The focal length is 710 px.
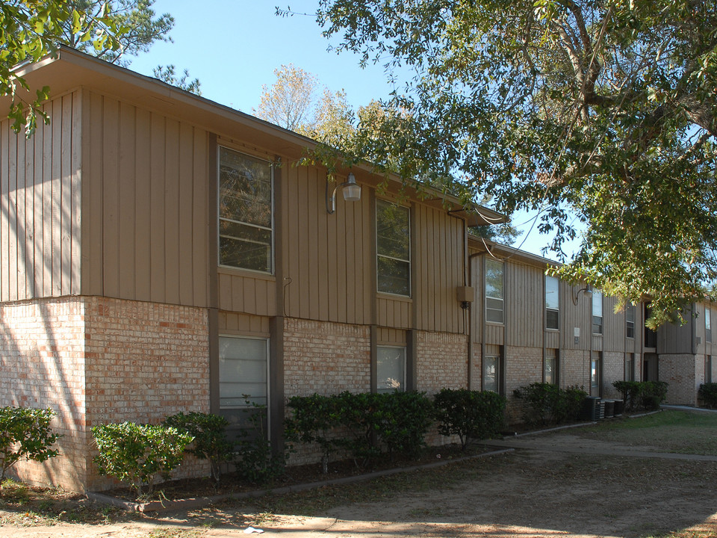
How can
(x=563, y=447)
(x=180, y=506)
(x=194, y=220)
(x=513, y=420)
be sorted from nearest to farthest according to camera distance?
(x=180, y=506) < (x=194, y=220) < (x=563, y=447) < (x=513, y=420)

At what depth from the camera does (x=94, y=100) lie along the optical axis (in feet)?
28.6

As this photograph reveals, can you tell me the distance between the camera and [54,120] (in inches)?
354

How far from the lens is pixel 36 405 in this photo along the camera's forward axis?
8.86 meters

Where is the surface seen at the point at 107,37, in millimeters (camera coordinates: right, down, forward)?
(-2780, -2557, 7909)

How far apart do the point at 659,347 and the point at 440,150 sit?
2418 cm

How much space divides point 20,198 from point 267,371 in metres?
4.18

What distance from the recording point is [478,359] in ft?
57.5

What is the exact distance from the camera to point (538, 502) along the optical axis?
9.06 meters

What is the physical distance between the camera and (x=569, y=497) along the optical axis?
9403 mm

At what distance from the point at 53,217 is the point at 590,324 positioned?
757 inches

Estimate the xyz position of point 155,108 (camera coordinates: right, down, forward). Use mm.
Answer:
(-2664, -2105, 9393)

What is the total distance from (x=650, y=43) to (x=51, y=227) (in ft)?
27.3

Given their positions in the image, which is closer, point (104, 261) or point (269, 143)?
point (104, 261)

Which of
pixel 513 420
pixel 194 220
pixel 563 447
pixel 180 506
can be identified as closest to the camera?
pixel 180 506

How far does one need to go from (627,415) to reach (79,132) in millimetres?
20311

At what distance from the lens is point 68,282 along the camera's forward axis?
8488 millimetres

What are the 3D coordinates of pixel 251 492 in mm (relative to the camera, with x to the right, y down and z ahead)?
(-1336, 2789, 8915)

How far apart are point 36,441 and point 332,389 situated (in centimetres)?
495

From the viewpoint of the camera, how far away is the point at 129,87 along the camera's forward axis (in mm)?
8722

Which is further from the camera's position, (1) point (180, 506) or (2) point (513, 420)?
(2) point (513, 420)

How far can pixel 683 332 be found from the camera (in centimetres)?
3022

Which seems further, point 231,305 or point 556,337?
point 556,337
